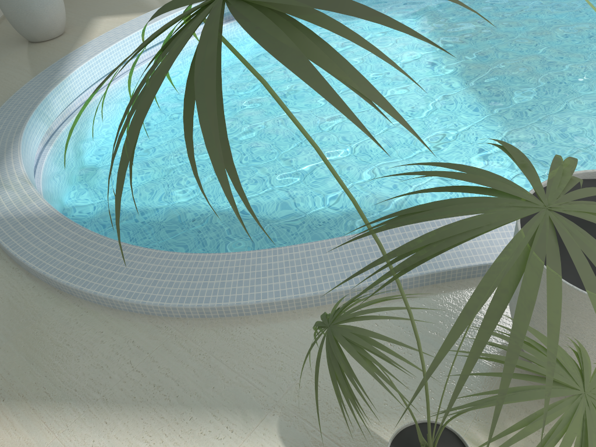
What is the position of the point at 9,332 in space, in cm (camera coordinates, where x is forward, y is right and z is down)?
(247, -138, 52)

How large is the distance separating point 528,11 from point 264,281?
4570 millimetres

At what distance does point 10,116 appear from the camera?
13.5 feet

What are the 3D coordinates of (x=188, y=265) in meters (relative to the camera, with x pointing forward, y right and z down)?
(2.55, -0.54, 0.21)

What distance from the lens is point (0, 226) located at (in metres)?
2.99

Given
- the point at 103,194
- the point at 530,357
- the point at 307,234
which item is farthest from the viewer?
the point at 103,194

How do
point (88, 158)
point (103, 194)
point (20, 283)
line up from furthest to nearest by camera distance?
1. point (88, 158)
2. point (103, 194)
3. point (20, 283)

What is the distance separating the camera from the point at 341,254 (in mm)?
2485

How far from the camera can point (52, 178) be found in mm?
3967

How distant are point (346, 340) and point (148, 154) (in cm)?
317

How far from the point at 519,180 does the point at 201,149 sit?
7.55ft

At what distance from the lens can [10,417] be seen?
6.93ft

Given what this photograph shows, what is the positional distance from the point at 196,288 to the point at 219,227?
0.90 m

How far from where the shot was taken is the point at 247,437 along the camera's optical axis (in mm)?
1926

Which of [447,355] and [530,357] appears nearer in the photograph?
[530,357]

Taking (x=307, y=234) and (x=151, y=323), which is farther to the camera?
(x=307, y=234)

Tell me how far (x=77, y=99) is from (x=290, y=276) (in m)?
3.51

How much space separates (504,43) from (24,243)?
435cm

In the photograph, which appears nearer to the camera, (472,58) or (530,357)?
(530,357)

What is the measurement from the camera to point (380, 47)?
509 centimetres

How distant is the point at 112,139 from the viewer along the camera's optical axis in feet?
14.2

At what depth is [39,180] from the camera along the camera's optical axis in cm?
395

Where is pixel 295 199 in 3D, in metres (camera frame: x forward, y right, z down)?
(3.41, -0.02, -0.16)
